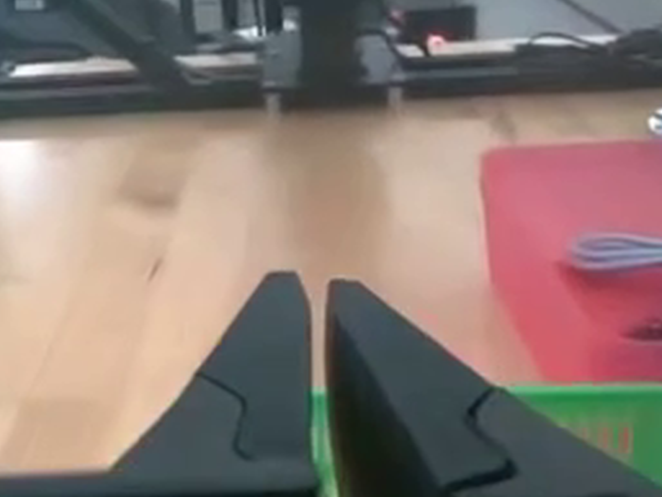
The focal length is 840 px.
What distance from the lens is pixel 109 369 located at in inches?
15.81

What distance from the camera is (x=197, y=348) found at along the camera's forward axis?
41.6cm

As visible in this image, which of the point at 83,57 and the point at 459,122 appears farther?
the point at 83,57

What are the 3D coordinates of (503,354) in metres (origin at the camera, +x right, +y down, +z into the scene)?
(0.081, 0.049, 0.411)

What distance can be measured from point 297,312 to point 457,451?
29 millimetres

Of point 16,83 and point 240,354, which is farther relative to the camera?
point 16,83

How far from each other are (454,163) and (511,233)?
0.217 m

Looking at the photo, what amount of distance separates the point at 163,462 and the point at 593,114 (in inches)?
27.40

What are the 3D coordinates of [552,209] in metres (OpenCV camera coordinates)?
(0.120, -0.022, 0.471)

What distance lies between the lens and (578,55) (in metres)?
0.769

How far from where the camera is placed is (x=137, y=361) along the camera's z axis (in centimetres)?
40.8

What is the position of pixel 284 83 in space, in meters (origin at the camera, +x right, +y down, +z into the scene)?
(-0.042, -0.146, 0.738)

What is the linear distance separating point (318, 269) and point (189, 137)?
250 mm

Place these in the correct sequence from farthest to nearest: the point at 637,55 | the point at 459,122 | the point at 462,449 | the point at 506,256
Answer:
the point at 637,55
the point at 459,122
the point at 506,256
the point at 462,449

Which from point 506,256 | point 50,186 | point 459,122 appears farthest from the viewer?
point 459,122

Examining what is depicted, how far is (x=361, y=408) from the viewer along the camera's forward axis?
0.284 ft

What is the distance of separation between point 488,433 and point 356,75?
2.262ft

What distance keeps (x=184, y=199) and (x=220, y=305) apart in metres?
0.144

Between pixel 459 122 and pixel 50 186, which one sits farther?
pixel 459 122

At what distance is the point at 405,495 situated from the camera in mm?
76

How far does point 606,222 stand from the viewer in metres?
0.479

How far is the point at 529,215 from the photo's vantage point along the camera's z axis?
470mm

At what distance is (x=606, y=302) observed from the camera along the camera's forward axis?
448 mm
